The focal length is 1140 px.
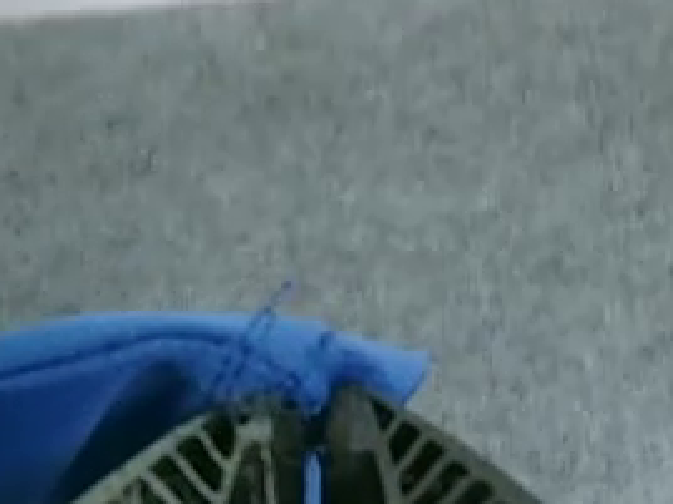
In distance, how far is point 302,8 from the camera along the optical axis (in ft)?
1.712

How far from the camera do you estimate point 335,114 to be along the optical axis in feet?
1.595

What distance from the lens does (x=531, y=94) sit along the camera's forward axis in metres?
0.477

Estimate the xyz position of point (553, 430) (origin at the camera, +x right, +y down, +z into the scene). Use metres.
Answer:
(0.076, 0.062, 0.397)

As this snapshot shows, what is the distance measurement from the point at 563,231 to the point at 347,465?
0.333 meters

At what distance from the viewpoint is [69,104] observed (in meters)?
0.511

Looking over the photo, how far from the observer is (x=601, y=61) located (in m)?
0.481

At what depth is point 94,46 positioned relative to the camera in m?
0.528

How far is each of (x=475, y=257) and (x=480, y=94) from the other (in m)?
0.081

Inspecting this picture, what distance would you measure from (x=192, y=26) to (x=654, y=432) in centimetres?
27.7

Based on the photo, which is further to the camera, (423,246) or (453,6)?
(453,6)

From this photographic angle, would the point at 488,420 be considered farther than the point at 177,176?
No

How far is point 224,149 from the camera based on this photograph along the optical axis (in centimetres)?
48.5

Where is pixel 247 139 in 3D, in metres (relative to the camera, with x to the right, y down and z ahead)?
(-0.038, -0.048, 0.486)

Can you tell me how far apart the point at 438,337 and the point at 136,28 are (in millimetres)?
215

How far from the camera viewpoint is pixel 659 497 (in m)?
0.380

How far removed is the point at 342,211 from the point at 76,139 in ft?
0.411

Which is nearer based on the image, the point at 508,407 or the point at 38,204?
the point at 508,407

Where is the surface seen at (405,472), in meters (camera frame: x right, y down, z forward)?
(0.007, 0.022, 0.114)

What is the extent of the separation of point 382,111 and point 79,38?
15.1 cm

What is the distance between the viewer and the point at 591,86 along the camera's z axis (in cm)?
47.4
